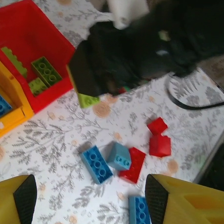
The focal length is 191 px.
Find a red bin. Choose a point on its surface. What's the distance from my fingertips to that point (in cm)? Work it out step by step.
Where the fingertips would meet: pixel (90, 183), depth ≈ 9.4 cm
Red bin: pixel (27, 28), depth ≈ 38.6 cm
Forward = object depth - fingertip depth = 38.6 - 9.4 = 29.2 cm
Right of the fingertips ≈ -12.4 cm
Down from the fingertips ≈ -20.9 cm
Straight-line distance = sqrt(forward^2 + right^2 + down^2) = sqrt(29.2^2 + (-12.4)^2 + (-20.9)^2) = 38.0 cm
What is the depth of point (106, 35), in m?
0.16
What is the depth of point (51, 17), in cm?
45.3
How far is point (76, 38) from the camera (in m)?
0.45
